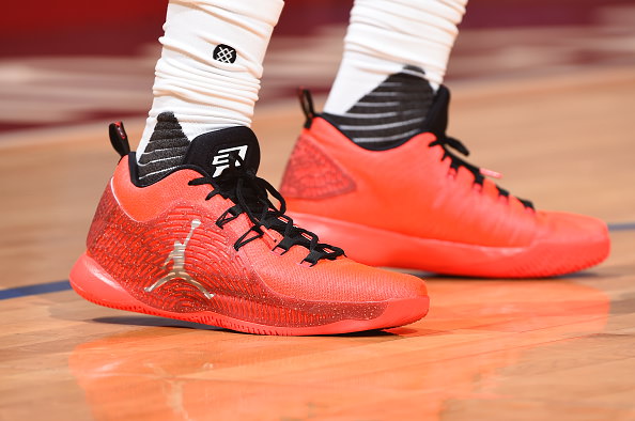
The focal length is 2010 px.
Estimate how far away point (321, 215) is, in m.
1.947
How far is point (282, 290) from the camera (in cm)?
169.2
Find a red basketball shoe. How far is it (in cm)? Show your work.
Location: (228, 250)
Endpoints: (96, 212), (427, 311)
Apparent size = √((427 − 96)² + (311 − 212)²) = 345 px
Actual size ≈ 29.4 cm
Depth = focal length × actual size / apparent size = 2010 × 29.4 / 345 = 171.3 cm
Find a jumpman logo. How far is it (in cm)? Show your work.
Location: (180, 265)
Endpoints: (174, 280), (192, 220)
Apparent size = √((192 − 174)² + (280 − 220)²) = 63 px
Actual size ≈ 5.4 cm
Depth = focal length × actual size / apparent size = 2010 × 5.4 / 63 = 172.3 cm
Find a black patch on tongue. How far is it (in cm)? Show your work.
Location: (222, 149)
Endpoints: (185, 155), (258, 144)
Apparent size = √((258 − 185)² + (155 − 144)²) = 74 px
Actual size ≈ 6.3 cm
Depth = focal length × actual size / apparent size = 2010 × 6.3 / 74 = 171.1 cm
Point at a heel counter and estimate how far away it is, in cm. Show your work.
Location: (313, 172)
Endpoints: (290, 157), (346, 192)
Apparent size = √((346 − 290)² + (192 − 157)²) = 66 px
Actual size ≈ 6.5 cm
Depth = focal length × actual size / apparent size = 2010 × 6.5 / 66 = 198.0 cm
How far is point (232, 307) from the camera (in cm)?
170.5
